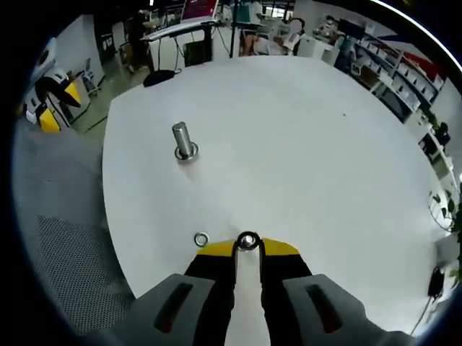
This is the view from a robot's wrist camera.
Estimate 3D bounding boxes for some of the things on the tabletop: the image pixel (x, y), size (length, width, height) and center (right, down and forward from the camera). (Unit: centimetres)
1. silver metal bolt: [186, 151], [3.6, 2.8, 6.9], [-6.7, -3.8, 21.0] cm

